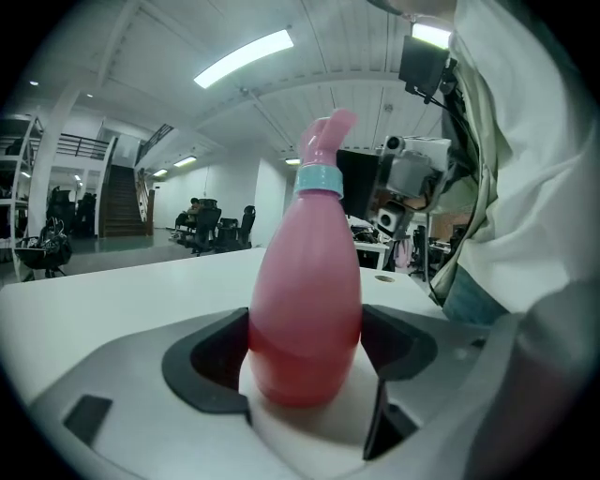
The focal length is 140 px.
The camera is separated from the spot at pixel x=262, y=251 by 671 mm.
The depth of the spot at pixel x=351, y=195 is 138 mm.
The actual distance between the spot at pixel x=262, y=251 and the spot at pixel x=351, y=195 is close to 595 mm.
